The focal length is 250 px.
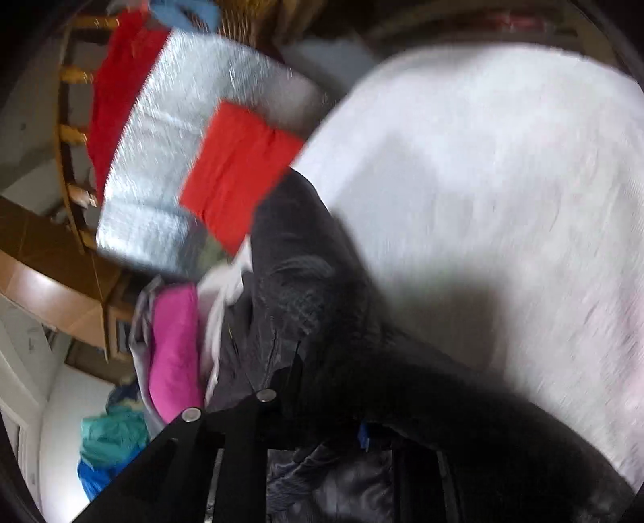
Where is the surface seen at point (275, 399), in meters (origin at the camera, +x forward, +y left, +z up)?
(0.079, 0.018, -0.041)

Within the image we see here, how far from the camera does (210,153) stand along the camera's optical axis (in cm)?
63.9

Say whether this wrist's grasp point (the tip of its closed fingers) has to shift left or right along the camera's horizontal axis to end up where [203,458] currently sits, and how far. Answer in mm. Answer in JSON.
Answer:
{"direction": "left", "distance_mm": 38}

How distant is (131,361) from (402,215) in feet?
4.517

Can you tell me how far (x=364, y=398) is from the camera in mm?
79

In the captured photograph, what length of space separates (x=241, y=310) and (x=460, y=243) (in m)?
0.334

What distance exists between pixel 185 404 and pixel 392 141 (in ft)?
2.076

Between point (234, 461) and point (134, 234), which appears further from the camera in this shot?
point (134, 234)

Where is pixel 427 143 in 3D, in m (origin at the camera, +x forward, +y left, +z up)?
(0.176, -0.088, 0.121)

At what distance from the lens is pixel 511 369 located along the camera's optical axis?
0.086 meters

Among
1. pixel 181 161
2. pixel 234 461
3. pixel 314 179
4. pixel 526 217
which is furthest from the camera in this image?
pixel 181 161

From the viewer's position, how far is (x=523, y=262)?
0.095 m

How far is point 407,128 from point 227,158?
1.945ft

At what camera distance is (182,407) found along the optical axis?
17.90 inches

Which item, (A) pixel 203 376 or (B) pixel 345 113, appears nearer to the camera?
(B) pixel 345 113

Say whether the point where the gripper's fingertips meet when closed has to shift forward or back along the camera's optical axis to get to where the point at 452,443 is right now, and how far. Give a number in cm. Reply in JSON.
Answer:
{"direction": "back", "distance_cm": 7.3}

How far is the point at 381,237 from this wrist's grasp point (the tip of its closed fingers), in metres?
0.106

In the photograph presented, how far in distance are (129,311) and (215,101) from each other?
0.874 m

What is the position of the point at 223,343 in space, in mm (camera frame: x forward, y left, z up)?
(387, 174, -102)

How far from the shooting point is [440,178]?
156 mm

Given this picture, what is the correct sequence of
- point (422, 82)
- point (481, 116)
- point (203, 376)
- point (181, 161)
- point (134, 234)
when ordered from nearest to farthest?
1. point (481, 116)
2. point (422, 82)
3. point (203, 376)
4. point (181, 161)
5. point (134, 234)

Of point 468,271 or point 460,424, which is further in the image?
point 468,271

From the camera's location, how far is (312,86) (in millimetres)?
612

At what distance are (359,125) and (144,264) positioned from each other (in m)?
1.032

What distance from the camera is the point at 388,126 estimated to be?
23.4cm

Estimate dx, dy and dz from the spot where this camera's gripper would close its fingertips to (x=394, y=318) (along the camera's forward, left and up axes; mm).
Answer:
(28, -44, 14)

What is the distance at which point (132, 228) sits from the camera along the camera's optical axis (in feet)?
2.487
